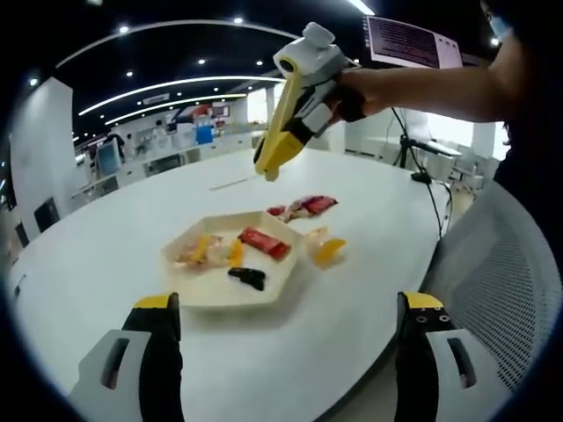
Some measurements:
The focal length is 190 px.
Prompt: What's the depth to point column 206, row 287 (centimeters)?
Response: Approx. 21.5 centimeters

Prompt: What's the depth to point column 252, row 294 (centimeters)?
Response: Approx. 20.8 centimeters

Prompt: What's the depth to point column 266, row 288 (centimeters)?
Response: Approx. 21.6 centimeters

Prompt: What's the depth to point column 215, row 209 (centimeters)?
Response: Approx. 42.8 centimeters

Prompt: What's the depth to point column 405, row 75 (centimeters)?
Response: Approx. 15.7 centimeters

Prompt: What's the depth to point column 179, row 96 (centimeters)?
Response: Approx. 455.6 centimeters

